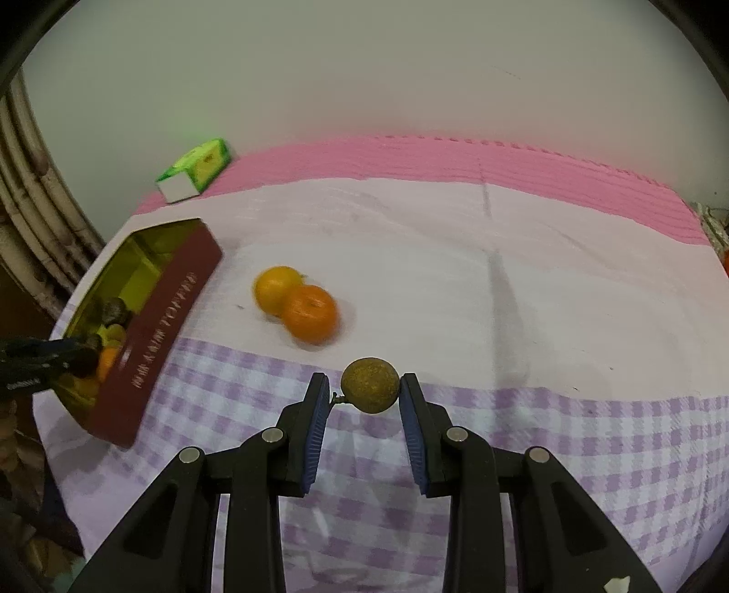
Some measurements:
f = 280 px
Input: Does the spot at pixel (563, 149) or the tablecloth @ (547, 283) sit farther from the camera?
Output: spot at pixel (563, 149)
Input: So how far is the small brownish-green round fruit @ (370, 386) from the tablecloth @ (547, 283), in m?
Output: 0.173
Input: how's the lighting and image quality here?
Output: Soft, slightly dim, dark corners, a bit grainy
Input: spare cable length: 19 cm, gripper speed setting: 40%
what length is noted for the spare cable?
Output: The spare cable is noted as 19 cm long.
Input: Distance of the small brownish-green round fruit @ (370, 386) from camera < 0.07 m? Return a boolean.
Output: false
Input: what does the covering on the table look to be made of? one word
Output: Fabric
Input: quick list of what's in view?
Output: A gripper by a small round brownish fruit, two orange fruits, an open box with fruit in it, a green and white packet, a tablecloth, a curtain and part of another gripper at the left.
